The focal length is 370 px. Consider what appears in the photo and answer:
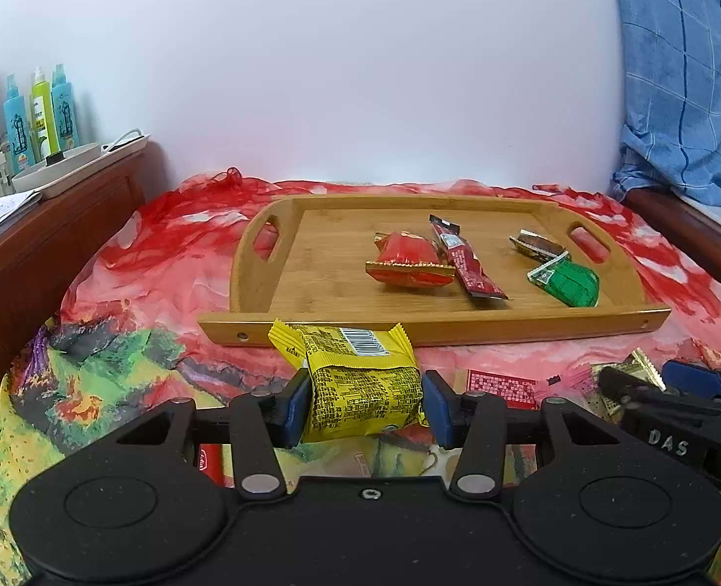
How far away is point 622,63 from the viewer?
49.9 cm

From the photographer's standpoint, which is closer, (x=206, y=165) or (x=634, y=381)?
(x=634, y=381)

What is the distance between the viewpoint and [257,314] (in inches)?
9.47

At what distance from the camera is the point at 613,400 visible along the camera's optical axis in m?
0.17

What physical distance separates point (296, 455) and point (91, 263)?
42.1cm

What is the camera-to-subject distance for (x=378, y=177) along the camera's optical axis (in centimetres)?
66.2

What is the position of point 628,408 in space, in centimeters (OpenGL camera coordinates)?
(13.1, -5.8, -13.9)

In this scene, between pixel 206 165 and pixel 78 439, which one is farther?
pixel 206 165

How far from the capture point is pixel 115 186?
0.47 metres

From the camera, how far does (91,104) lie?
53.0 cm

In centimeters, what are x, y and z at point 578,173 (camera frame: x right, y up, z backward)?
(45.9, 25.1, -64.6)

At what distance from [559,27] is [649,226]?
40.8 centimetres

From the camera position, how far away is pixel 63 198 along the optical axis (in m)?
0.35

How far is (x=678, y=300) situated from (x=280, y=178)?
659 millimetres

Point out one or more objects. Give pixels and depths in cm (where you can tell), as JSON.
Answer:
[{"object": "dark red stick pack", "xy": [464, 263], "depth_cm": 29.9}, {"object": "blue cloth", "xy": [683, 91]}, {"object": "wooden side table", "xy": [52, 223]}, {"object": "brown pack", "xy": [538, 246], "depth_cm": 33.1}, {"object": "wooden tray", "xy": [323, 273], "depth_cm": 32.0}, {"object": "green pack", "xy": [570, 283], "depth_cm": 27.2}]

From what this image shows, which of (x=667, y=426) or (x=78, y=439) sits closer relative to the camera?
(x=667, y=426)

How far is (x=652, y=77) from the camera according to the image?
443mm

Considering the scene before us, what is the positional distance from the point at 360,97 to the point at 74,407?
60.8 cm
